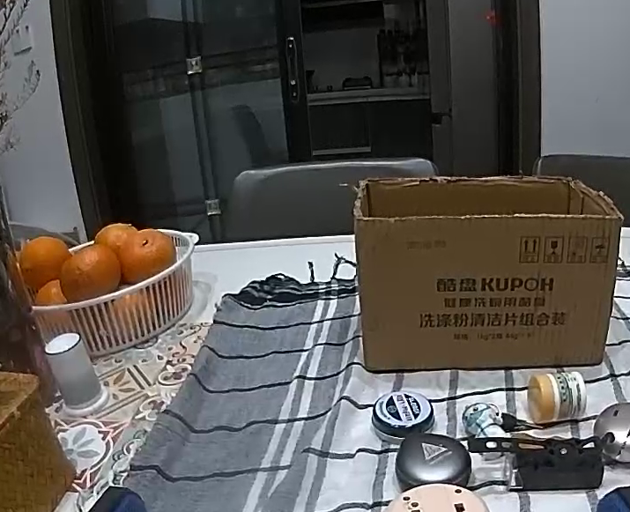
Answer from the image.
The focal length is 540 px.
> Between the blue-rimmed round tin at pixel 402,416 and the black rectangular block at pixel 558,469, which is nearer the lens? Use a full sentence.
The black rectangular block at pixel 558,469 and the blue-rimmed round tin at pixel 402,416 differ in depth, and the closer of them is the black rectangular block.
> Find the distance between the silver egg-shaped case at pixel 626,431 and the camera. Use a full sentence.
Along the camera's viewing axis, the silver egg-shaped case at pixel 626,431 is 32.9 cm out.
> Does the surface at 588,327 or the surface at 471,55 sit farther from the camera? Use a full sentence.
As for the surface at 588,327 and the surface at 471,55, the farther away is the surface at 471,55.
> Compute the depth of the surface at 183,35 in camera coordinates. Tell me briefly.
The surface at 183,35 is at a depth of 168.3 cm.
